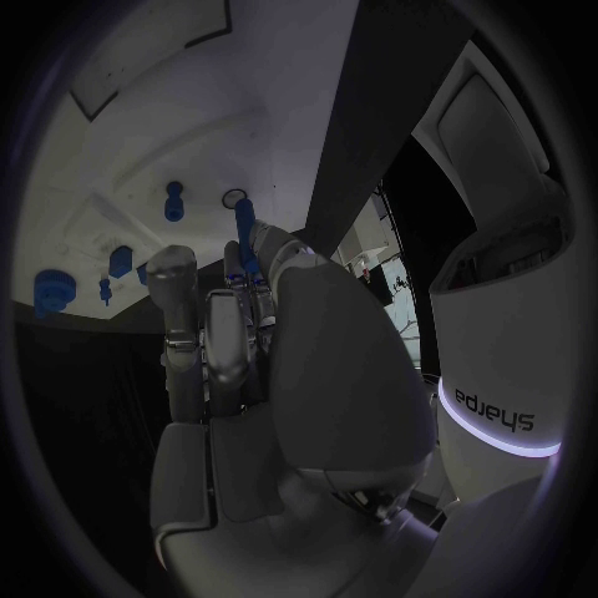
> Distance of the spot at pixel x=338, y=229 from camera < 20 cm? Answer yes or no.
No.
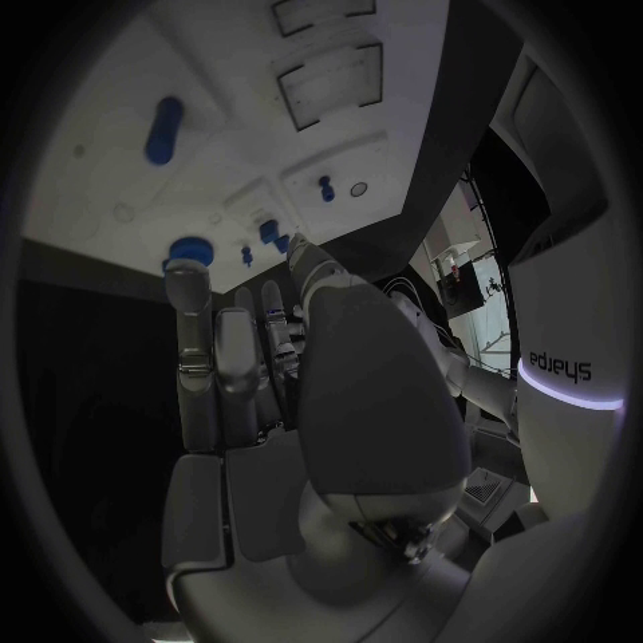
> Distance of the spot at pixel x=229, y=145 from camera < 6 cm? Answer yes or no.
No.
